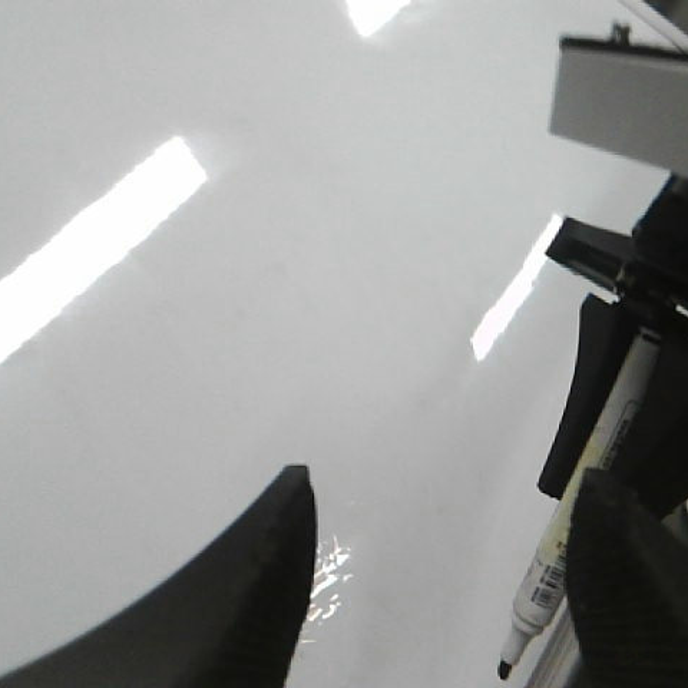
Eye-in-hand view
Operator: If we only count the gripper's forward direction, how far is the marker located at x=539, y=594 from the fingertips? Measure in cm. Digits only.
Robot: 8.9
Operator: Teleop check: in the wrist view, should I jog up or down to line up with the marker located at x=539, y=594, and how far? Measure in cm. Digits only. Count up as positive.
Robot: -9.6
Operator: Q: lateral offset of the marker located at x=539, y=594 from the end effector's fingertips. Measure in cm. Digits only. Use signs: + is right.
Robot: +3.3
